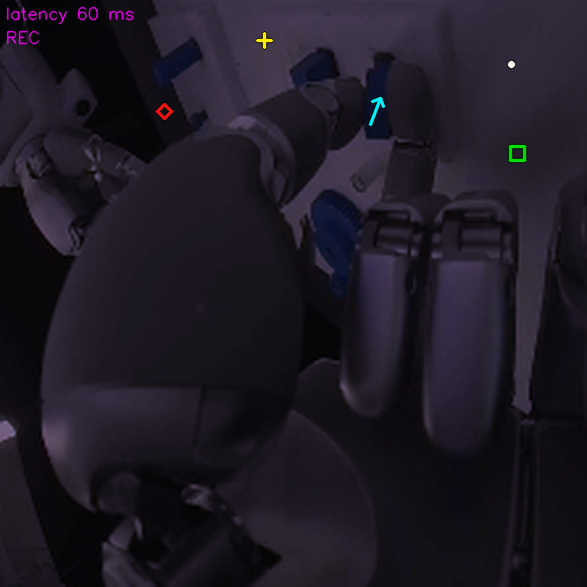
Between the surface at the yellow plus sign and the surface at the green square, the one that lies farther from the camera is the surface at the yellow plus sign.
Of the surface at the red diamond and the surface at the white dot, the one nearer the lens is the surface at the white dot.
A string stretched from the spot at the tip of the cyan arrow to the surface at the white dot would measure 1.9 in.
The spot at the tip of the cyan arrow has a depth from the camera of 4.6 in.
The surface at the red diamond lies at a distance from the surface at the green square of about 20.1 in.
